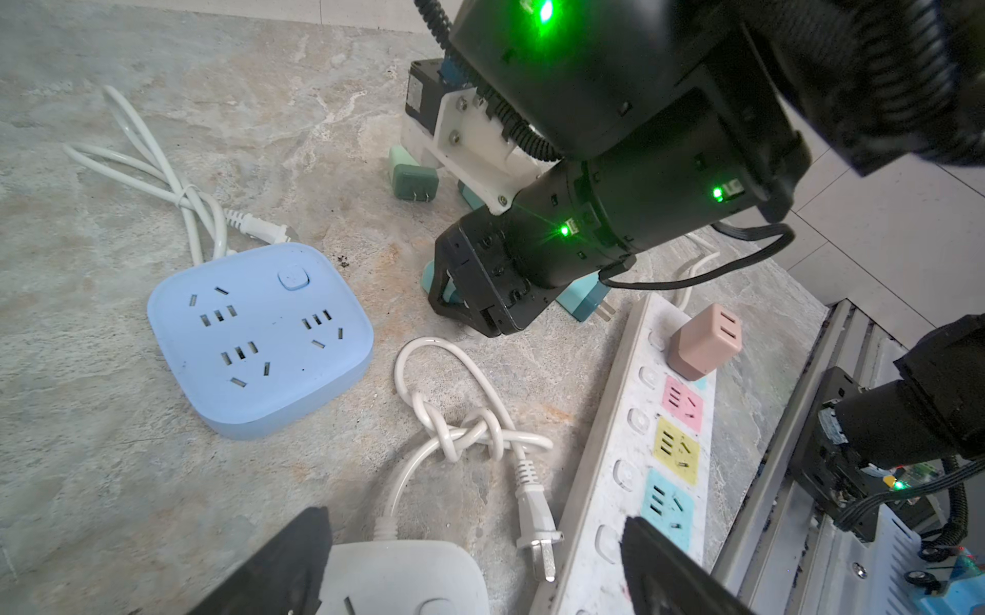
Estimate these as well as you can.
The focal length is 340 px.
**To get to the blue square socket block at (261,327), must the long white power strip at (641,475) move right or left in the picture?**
left

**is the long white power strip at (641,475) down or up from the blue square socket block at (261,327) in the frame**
down

